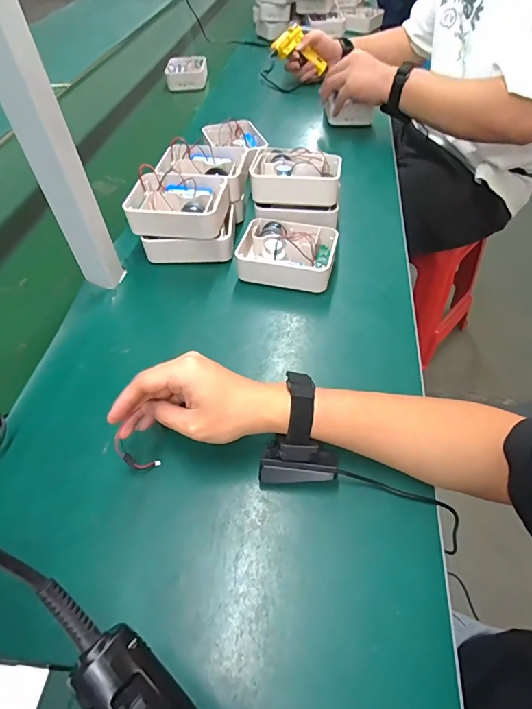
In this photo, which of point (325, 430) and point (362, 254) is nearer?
point (325, 430)

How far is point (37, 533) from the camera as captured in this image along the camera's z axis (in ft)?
1.176

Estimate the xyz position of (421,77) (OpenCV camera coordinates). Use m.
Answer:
(0.273, -0.488, 0.714)

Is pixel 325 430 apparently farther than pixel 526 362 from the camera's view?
No

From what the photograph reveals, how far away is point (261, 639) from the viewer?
31.1 cm

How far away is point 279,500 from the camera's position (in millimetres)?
377

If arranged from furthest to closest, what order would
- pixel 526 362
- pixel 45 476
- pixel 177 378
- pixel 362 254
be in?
pixel 526 362 → pixel 362 254 → pixel 45 476 → pixel 177 378

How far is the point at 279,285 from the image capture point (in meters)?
0.553

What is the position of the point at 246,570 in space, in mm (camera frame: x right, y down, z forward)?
(-16, 181, 340)

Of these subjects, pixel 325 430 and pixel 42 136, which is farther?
pixel 42 136

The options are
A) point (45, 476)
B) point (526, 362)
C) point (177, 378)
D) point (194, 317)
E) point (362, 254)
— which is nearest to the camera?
point (177, 378)

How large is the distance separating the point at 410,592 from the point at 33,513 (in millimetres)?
337

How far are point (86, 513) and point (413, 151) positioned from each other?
37.44 inches

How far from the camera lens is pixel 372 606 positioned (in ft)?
1.089

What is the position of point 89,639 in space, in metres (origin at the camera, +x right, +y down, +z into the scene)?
(-0.092, 0.149, 0.212)

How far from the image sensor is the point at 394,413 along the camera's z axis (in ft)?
1.194

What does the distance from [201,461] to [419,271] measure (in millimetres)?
878

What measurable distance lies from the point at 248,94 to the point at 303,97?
0.144 m

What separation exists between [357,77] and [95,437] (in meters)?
0.763

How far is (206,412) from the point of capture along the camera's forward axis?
35.0 centimetres

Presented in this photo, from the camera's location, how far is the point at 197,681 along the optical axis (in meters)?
0.292

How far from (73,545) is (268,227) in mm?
446

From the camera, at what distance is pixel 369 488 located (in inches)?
15.01
